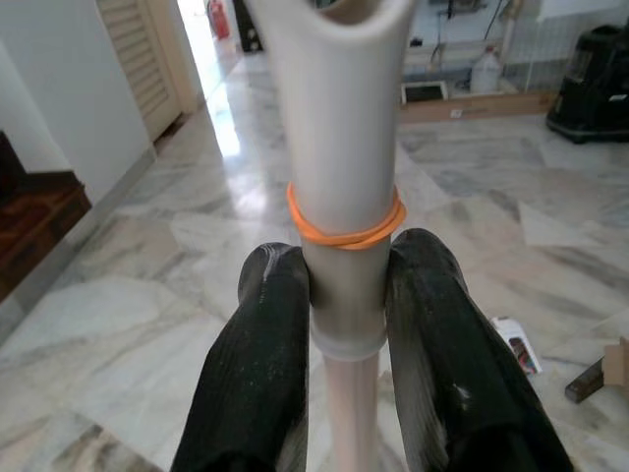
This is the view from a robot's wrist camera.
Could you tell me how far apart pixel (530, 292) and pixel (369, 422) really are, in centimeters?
around 103.1 centimeters

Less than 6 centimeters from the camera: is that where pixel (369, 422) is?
nope

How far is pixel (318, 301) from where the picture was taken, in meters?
around 0.094 meters

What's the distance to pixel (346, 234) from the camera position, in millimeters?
around 76 millimeters

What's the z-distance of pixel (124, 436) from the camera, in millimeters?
around 883 millimeters

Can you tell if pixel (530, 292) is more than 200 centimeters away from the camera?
nope

